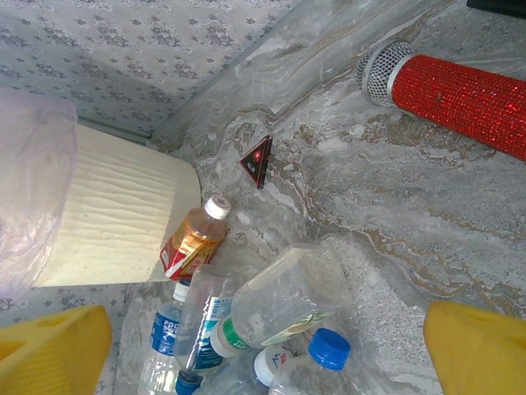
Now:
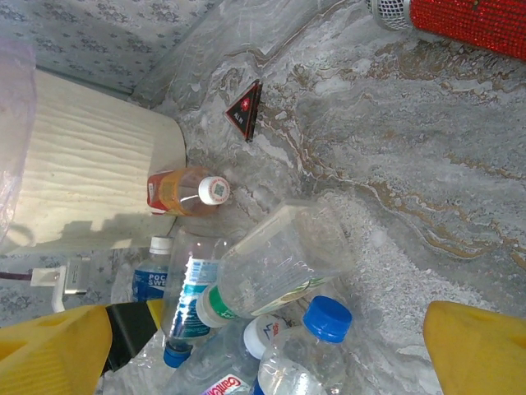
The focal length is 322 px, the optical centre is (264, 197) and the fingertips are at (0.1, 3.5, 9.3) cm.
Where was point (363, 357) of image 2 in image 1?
[362, 385]
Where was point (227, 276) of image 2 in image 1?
[240, 308]
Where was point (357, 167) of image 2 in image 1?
[354, 216]
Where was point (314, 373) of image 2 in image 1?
out of view
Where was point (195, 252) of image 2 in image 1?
[210, 287]
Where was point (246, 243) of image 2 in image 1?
[258, 280]
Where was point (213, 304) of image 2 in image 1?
[226, 335]
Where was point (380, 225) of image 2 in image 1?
[374, 267]
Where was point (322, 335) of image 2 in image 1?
[325, 363]
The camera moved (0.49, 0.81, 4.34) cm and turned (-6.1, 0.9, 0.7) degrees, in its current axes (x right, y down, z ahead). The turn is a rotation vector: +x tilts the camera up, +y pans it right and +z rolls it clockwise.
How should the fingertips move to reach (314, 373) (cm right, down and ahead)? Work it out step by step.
Same point in image 1: out of view, so can't triangulate
Depth by eye ~ 20.8 cm
Right of the camera = (x - centre x) * depth / focal length = (314 - 264) * 20.8 / 322 = 3.2 cm
Down from the camera = (y - centre y) * depth / focal length = (373 - 197) * 20.8 / 322 = 11.4 cm
Offset = (right, down, depth) - fingertips = (3.2, 11.4, 20.8) - (0.1, 3.5, 9.3) = (3.1, 7.9, 11.5) cm
Is that point where the fingertips would close? no
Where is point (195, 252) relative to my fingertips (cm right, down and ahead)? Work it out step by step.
Same point in image 1: (210, 287)
Lens distortion: small
Corrected for the turn = (210, 287) rotated by (6.1, -0.9, -0.7) degrees = (207, 252)
Disparity in x = 207 - 195 = 12 px
Pixels from centre = 207 - 264 = -57 px
Depth = (focal length * move right - pixels from centre * move ahead) / disparity = (322 * 0.49 - (-57) * 4.34) / 12 = (157.78 - (-247.38)) / 12 = 405.16 / 12 = 33.8 cm
Right of the camera = (x - centre x) * depth / focal length = (195 - 264) * 33.8 / 322 = -7.2 cm
Down from the camera = (y - centre y) * depth / focal length = (252 - 197) * 33.8 / 322 = 5.8 cm
Offset = (right, down, depth) - fingertips = (-7.2, 5.8, 33.8) - (0.1, 3.5, 9.3) = (-7.3, 2.3, 24.5) cm
Is that point where the fingertips would close? no
